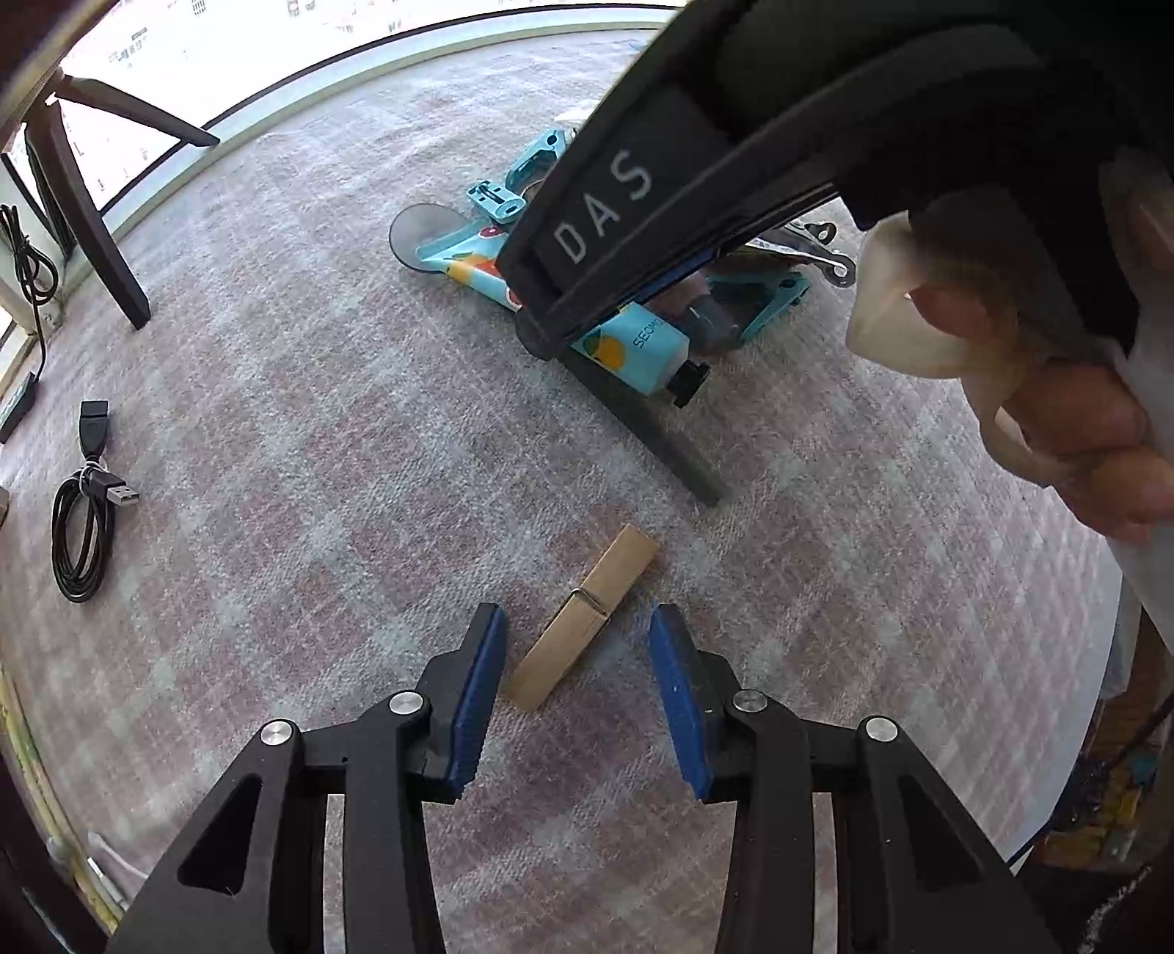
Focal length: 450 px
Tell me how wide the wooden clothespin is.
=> 0.012 m.
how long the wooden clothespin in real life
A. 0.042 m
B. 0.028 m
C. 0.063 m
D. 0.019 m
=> C
